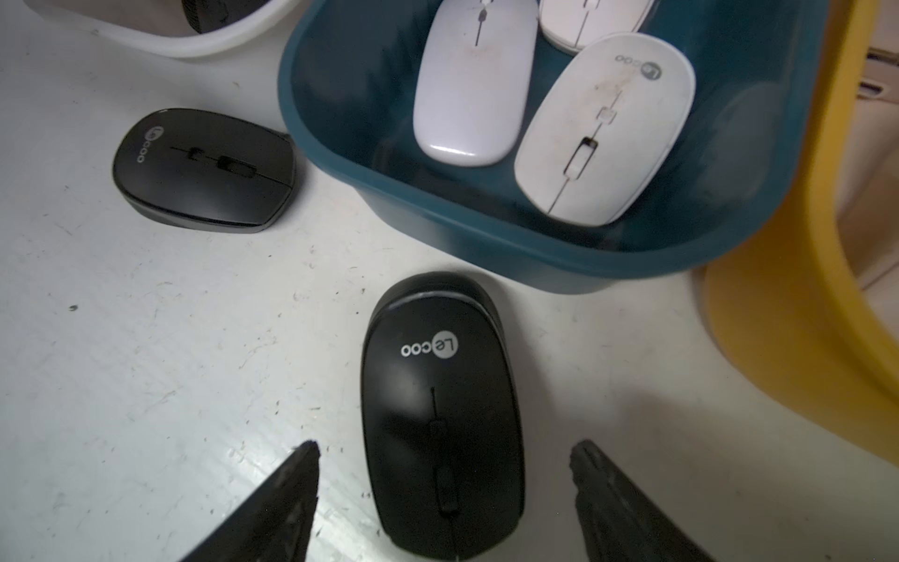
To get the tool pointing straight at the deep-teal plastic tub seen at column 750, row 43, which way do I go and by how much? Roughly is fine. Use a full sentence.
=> The in-plane displacement between the gripper axis and the deep-teal plastic tub seen at column 750, row 43 amounts to 12cm to the right and 11cm up.
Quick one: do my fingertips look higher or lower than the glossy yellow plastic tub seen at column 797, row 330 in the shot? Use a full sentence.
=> In the shot, the fingertips appear lower than the glossy yellow plastic tub seen at column 797, row 330.
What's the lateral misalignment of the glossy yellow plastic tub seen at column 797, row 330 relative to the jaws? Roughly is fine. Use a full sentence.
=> The left-right offset of the glossy yellow plastic tub seen at column 797, row 330 with respect to the end effector is 10cm to the right.
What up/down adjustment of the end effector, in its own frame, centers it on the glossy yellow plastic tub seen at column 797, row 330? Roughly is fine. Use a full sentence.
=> In the tool frame, the up-or-down offset from the tool line to the glossy yellow plastic tub seen at column 797, row 330 is 4cm up.
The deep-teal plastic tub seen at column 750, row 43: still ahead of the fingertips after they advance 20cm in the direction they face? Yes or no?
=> no
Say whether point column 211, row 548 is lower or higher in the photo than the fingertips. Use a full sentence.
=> Point column 211, row 548 is lower in the photo.
